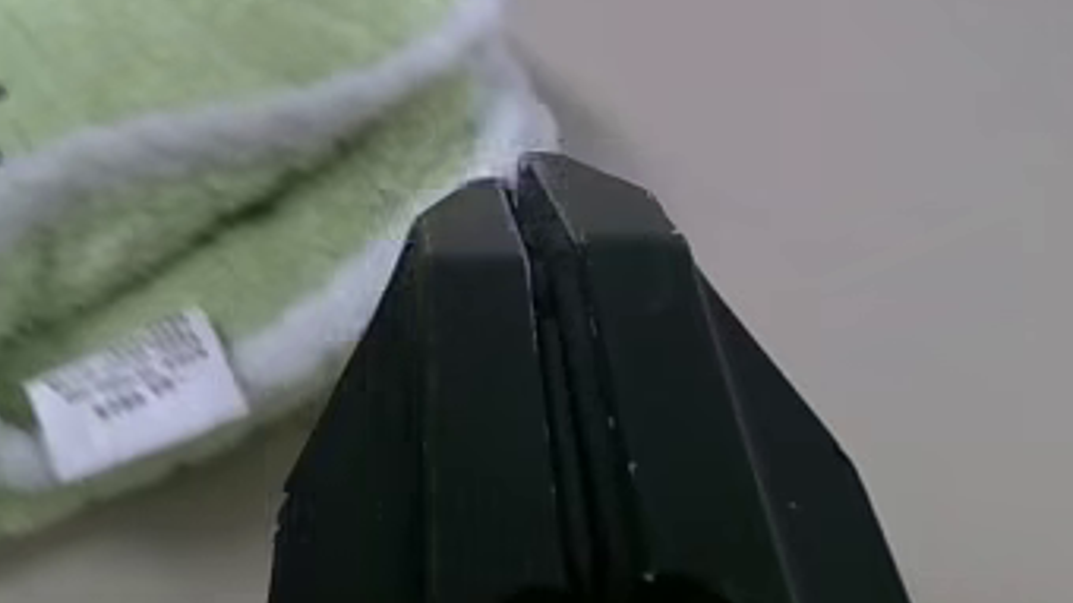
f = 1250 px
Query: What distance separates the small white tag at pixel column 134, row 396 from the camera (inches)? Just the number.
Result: 6.2
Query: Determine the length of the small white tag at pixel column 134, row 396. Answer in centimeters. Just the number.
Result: 2.5
